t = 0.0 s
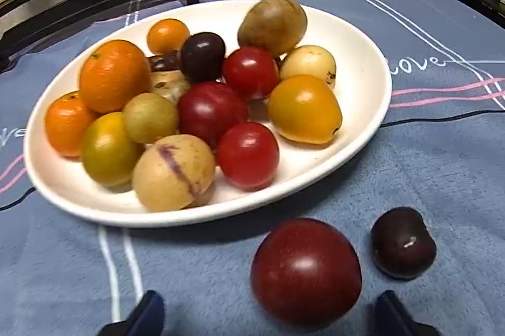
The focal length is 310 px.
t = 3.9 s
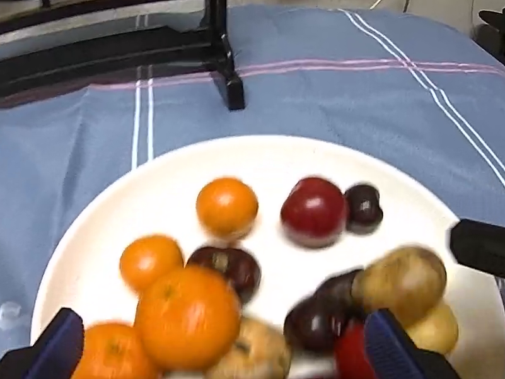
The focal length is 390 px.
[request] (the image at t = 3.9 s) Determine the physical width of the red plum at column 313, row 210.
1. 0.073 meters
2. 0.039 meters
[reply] 2. 0.039 meters
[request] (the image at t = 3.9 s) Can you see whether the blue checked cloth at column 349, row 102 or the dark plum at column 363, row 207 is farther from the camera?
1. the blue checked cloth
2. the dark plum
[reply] 1. the blue checked cloth
